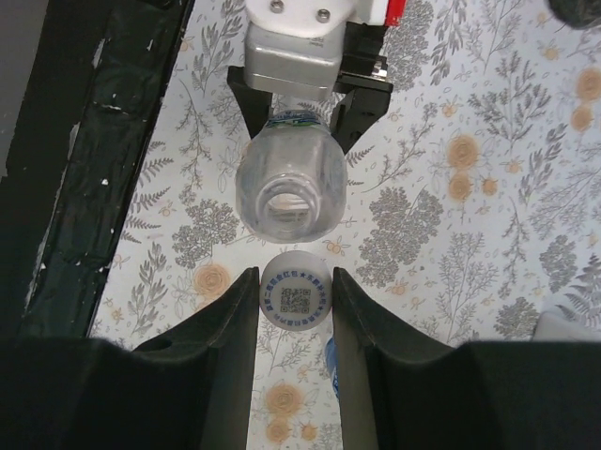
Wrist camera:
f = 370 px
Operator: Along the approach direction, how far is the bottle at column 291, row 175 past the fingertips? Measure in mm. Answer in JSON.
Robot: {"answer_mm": 57}
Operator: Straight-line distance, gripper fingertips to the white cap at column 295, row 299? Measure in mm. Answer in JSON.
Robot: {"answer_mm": 17}
